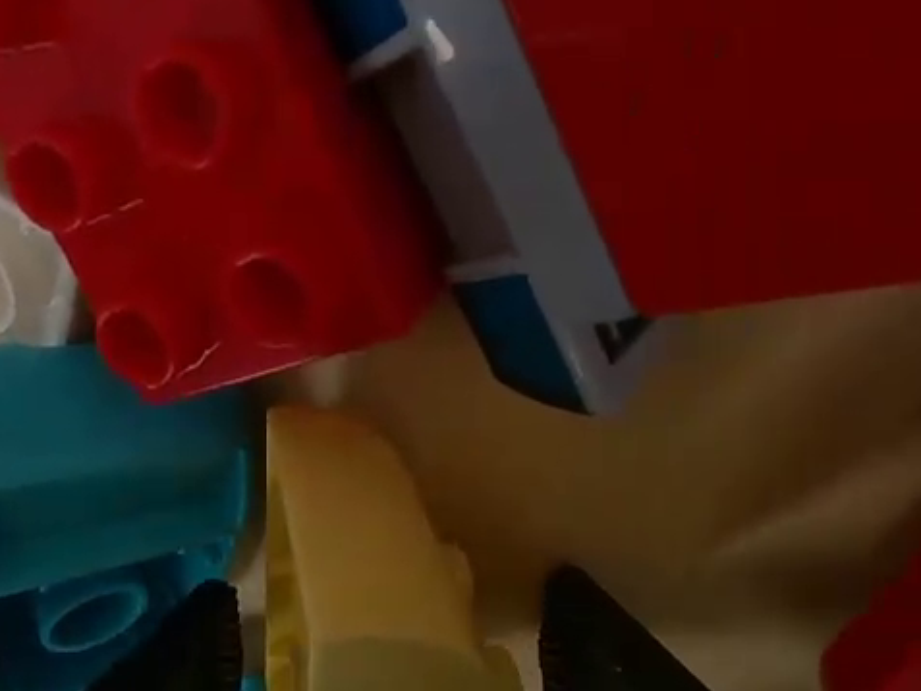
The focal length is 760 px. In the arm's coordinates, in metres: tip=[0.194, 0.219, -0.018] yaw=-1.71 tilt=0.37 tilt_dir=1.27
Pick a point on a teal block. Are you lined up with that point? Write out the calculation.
Teal block: at (87, 512)
Going straight down, the gripper lands at: (394, 616)
Error right in the image ≈ -0.030 m
Error up in the image ≈ 0.019 m
Image right, in the arm's axes = (cos(yaw), sin(yaw)) = (cos(-1.71), sin(-1.71)) = (-0.139, -0.990)
Image up, in the arm's axes = (-sin(yaw), cos(yaw)) = (0.990, -0.139)
Move = error right * image right + error up * image up = -0.030 * (-0.139, -0.990) + 0.019 * (0.990, -0.139) = (0.023, 0.027) m
Target = tip + move = (0.194, 0.219) + (0.023, 0.027) = (0.217, 0.246) m
Length of the move = sqrt(0.023^2 + 0.027^2) = 0.035 m
Lined up (within 0.02 m)? 0.035 >= 0.02, so no
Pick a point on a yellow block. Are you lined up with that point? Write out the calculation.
Yellow block: at (385, 647)
Going straight down, the gripper lands at: (394, 616)
Error right in the image ≈ 0.007 m
Error up in the image ≈ 0.015 m (measured parallel to the ground, though from here the point appears below the landing spot)
Image right, in the arm's axes = (cos(yaw), sin(yaw)) = (cos(-1.71), sin(-1.71)) = (-0.139, -0.990)
Image up, in the arm's axes = (-sin(yaw), cos(yaw)) = (0.990, -0.139)
Move = error right * image right + error up * image up = 0.007 * (-0.139, -0.990) + 0.015 * (0.990, -0.139) = (0.014, -0.009) m
Target = tip + move = (0.194, 0.219) + (0.014, -0.009) = (0.208, 0.210) m
Length of the move = sqrt(0.014^2 + (-0.009)^2) = 0.017 m
Lined up (within 0.02 m)? 0.017 < 0.02, so yes
